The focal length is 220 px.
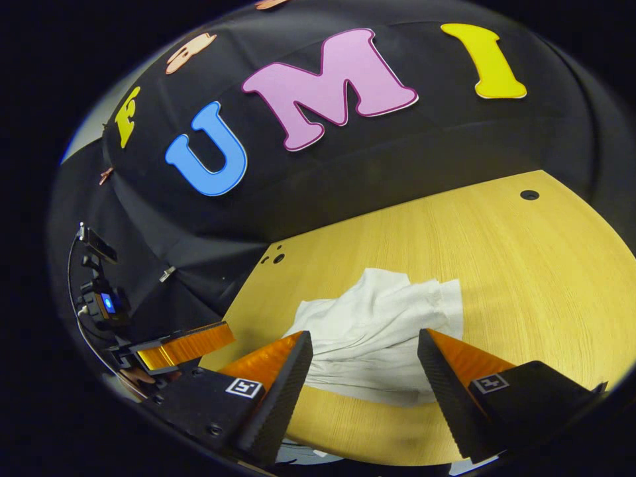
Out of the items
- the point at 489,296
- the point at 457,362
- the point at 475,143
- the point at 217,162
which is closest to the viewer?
the point at 457,362

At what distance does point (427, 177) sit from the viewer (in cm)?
51.3

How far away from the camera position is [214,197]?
68.3cm

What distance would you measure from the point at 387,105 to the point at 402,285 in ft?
1.46

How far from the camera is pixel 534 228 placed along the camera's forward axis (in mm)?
257

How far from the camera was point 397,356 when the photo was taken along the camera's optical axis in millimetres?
243

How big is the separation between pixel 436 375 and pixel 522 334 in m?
0.22

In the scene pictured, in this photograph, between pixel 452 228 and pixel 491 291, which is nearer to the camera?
pixel 491 291

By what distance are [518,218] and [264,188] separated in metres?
0.70

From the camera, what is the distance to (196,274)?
0.91m

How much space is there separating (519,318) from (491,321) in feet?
0.15

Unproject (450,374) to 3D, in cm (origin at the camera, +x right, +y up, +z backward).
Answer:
(6.3, -8.0, -7.1)

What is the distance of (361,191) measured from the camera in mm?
601

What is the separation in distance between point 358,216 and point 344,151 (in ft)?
0.97

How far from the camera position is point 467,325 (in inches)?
8.97

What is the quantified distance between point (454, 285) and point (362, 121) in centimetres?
44.1

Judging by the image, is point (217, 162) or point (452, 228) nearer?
point (452, 228)

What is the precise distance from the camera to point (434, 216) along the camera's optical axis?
490mm

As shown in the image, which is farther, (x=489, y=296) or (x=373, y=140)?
(x=373, y=140)

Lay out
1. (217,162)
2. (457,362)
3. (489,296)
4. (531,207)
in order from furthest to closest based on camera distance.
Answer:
(217,162), (531,207), (489,296), (457,362)

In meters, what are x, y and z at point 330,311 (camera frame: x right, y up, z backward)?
(0.022, -0.165, -0.405)

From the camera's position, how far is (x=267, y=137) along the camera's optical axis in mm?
491

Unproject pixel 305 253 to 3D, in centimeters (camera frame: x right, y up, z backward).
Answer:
(-4.5, -5.8, -72.9)
